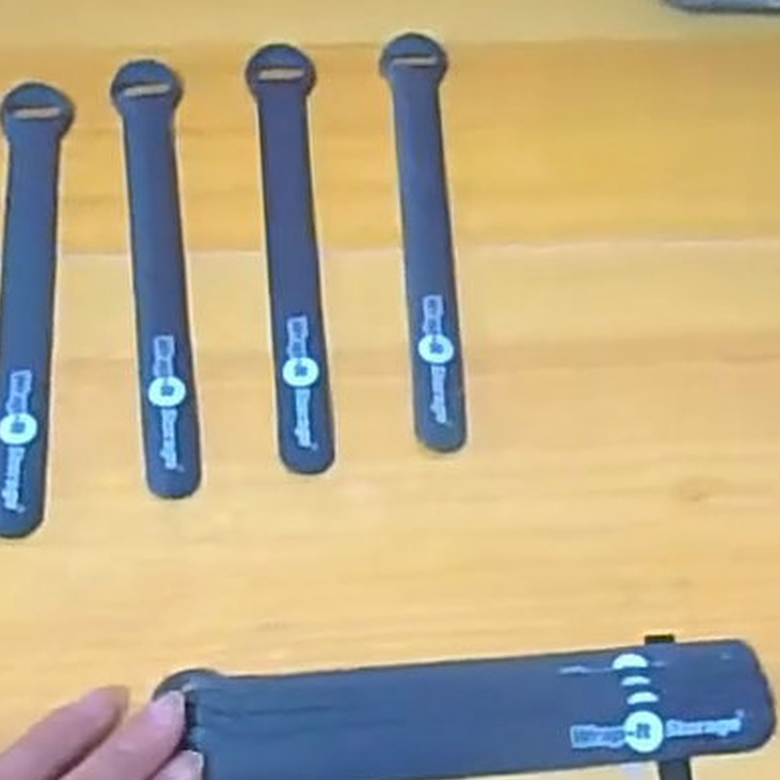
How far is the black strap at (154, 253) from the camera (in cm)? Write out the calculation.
Endpoints: (143, 61), (167, 499)
Real span ≈ 17.0 cm
Span in pixels = √((167 - 143)² + (499 - 61)²) = 439 px
Focal length ≈ 1240 px
Distance from the camera = focal length · real span / span in pixels = 1240 · 17.0 / 439 = 48.0 cm
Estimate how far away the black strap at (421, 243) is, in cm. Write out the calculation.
Endpoints: (410, 34), (437, 453)
Real span ≈ 16.7 cm
Span in pixels = √((437 - 410)² + (453 - 34)²) = 420 px
Distance from the camera = focal length · real span / span in pixels = 1240 · 16.7 / 420 = 49.3 cm
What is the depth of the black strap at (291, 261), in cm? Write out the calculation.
Endpoints: (278, 45), (302, 474)
Real span ≈ 16.9 cm
Span in pixels = √((302 - 278)² + (474 - 45)²) = 430 px
Distance from the camera = focal length · real span / span in pixels = 1240 · 16.9 / 430 = 48.7 cm
